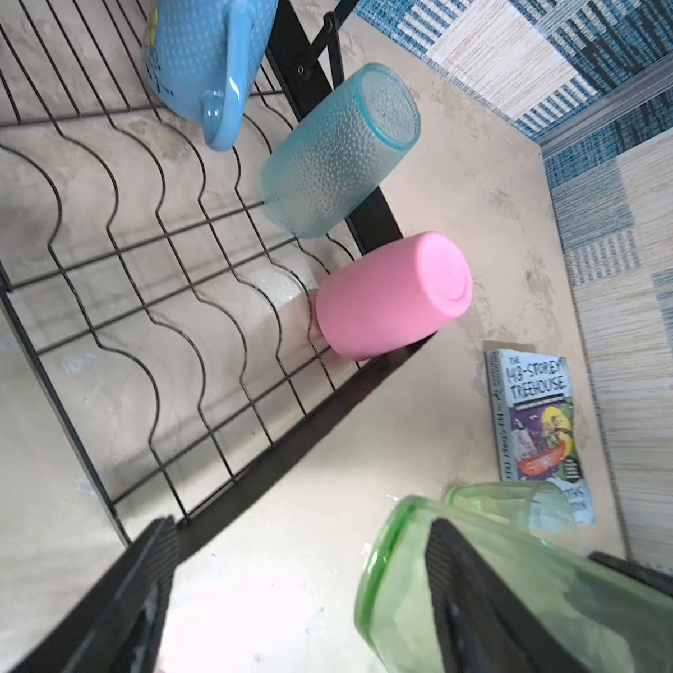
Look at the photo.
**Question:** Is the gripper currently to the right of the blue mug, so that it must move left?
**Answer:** Yes.

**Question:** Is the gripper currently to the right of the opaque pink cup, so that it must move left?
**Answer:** No.

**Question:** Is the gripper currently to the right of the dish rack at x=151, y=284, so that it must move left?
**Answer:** Yes.

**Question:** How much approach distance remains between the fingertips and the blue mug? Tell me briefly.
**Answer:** Around 9.2 inches to go.

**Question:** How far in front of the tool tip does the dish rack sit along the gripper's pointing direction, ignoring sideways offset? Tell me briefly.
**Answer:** 7.2 inches more.

